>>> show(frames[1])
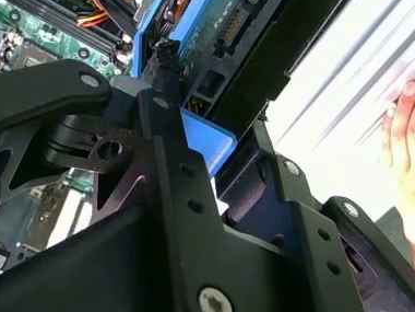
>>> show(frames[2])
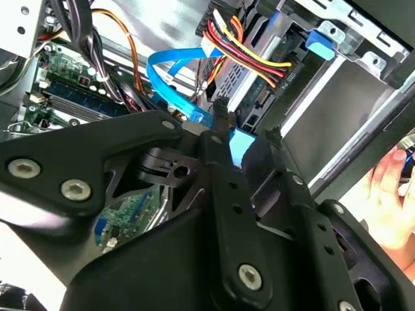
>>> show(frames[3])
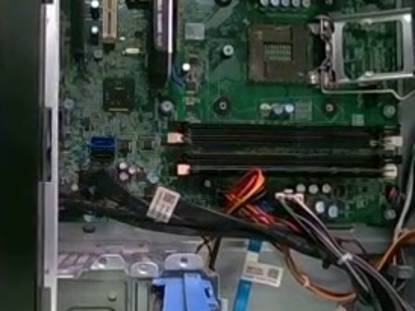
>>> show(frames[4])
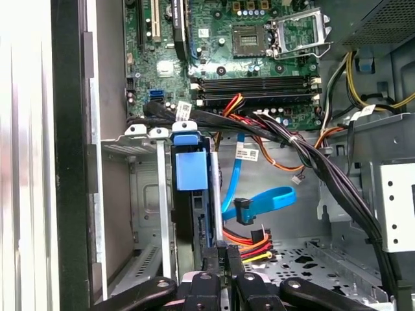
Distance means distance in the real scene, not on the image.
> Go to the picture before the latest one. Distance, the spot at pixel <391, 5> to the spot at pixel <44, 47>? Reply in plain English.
0.278 meters or so.
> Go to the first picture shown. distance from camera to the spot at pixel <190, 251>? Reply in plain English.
Around 0.072 meters.
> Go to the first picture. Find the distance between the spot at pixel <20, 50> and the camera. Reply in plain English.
Its depth is about 0.417 meters.
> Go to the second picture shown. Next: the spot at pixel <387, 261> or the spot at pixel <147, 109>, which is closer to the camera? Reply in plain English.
The spot at pixel <387, 261> is the nearer one.
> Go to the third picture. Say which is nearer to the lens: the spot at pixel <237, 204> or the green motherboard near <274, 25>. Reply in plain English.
The spot at pixel <237, 204> is closer.
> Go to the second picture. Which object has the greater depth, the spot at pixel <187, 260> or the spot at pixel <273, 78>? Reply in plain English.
The farther one is the spot at pixel <273, 78>.
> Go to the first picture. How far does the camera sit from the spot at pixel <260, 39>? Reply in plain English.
0.121 meters from the camera.
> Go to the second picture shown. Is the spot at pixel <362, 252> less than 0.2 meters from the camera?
Yes
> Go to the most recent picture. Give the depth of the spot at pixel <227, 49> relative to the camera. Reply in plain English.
Looks like 0.328 meters.
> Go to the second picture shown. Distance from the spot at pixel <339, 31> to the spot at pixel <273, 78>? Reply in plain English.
That's roughly 0.043 meters.
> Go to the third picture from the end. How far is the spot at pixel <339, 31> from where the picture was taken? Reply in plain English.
0.158 meters.
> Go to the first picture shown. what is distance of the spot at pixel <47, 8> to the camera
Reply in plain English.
0.389 meters.
